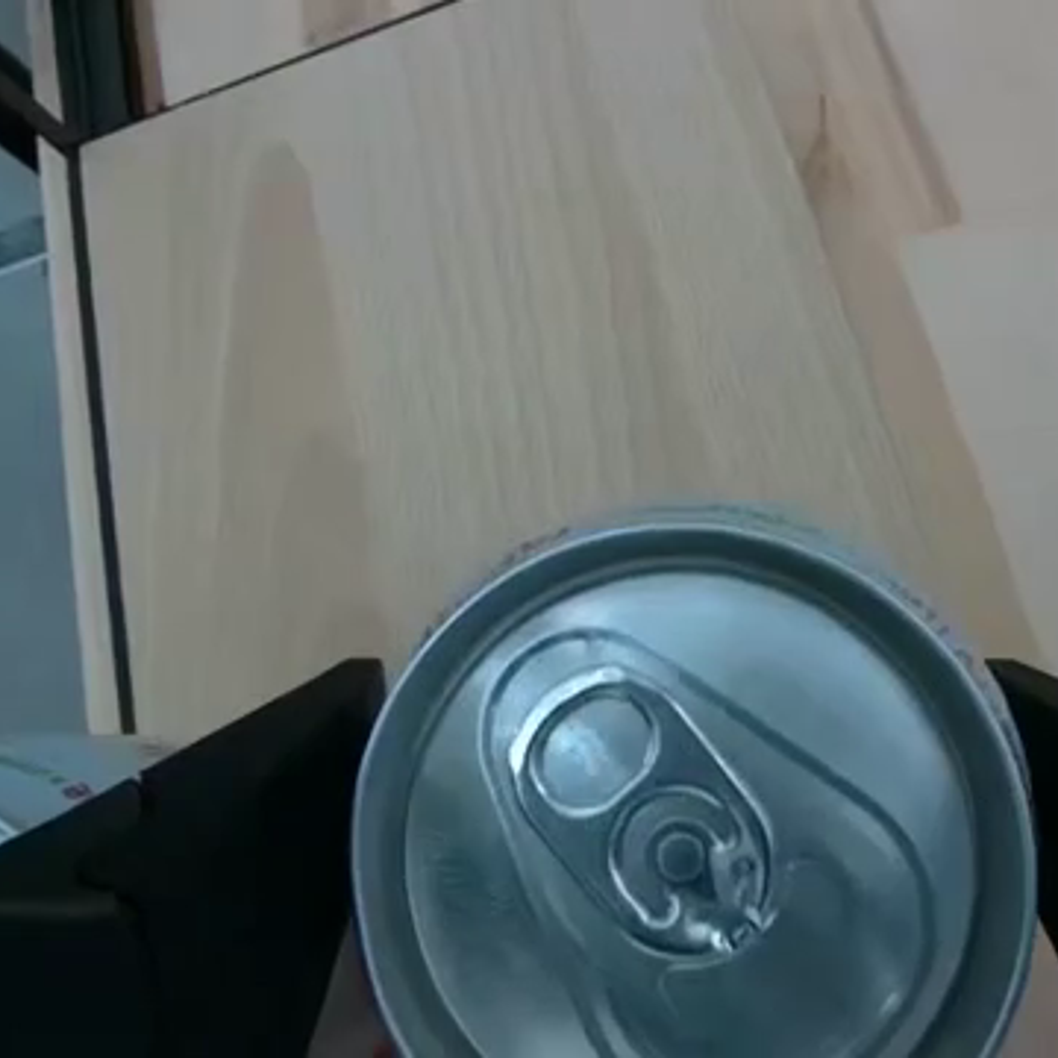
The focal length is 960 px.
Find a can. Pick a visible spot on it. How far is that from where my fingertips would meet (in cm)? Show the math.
Where the fingertips would meet: at (682, 706), depth ≈ 11.0 cm
Can: at (692, 841), depth ≈ 8.5 cm
Ahead = object depth - fingertip depth = 8.5 - 11.0 = -2.5 cm
Right of the fingertips ≈ -0.1 cm
Down from the fingertips ≈ 0.8 cm
Total distance = √(ahead² + right² + down²) = √((-2.5)² + (-0.1)² + 0.8²) = 2.6 cm
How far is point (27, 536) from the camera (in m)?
1.23
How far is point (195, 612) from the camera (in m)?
0.25
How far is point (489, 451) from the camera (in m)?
0.24
